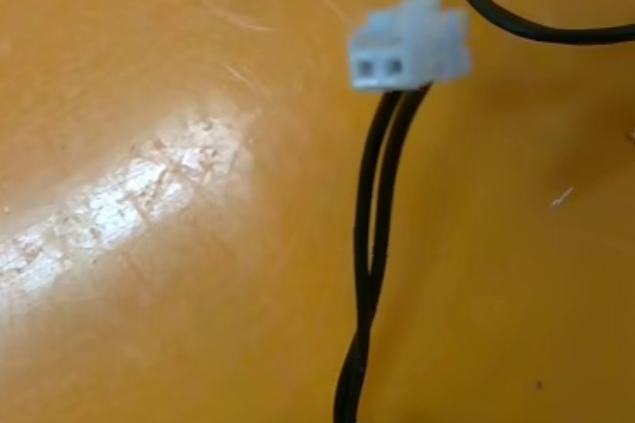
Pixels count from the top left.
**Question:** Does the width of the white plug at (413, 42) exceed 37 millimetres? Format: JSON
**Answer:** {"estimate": false}

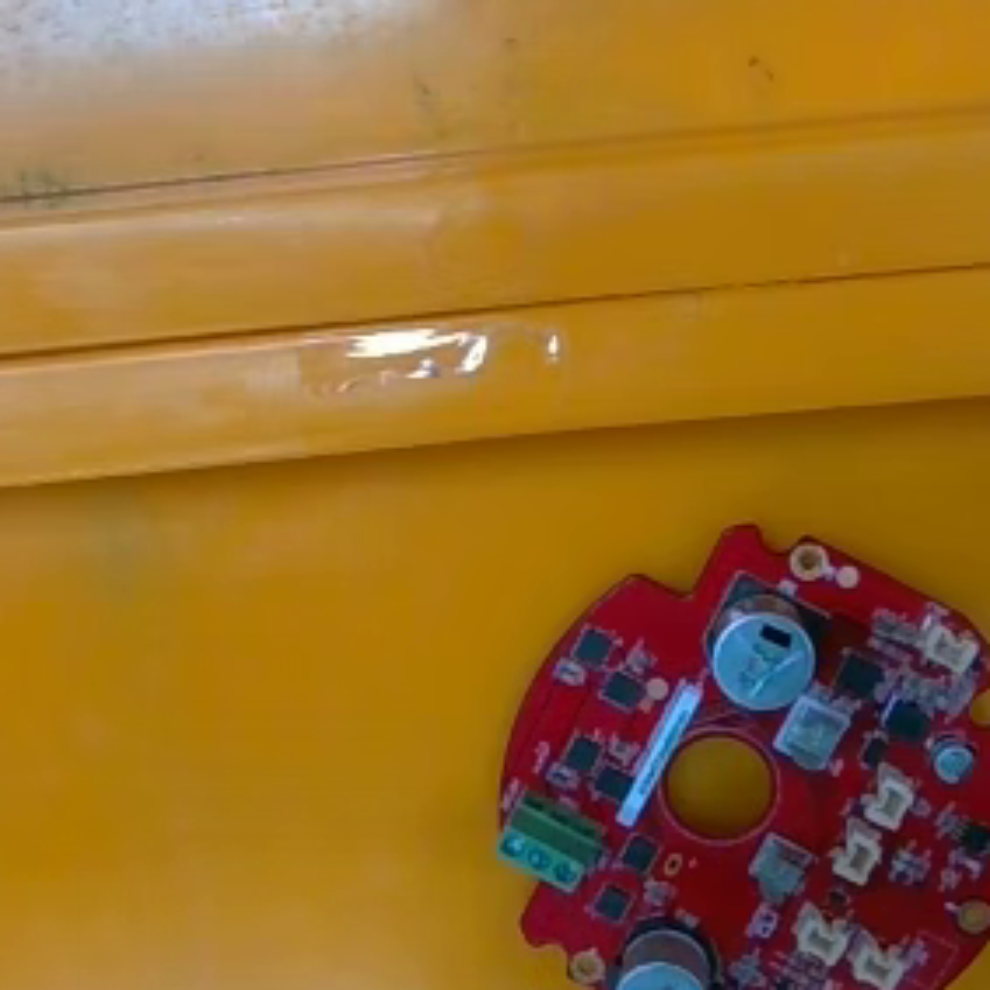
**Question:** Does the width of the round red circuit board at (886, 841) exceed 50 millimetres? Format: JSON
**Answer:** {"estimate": true}

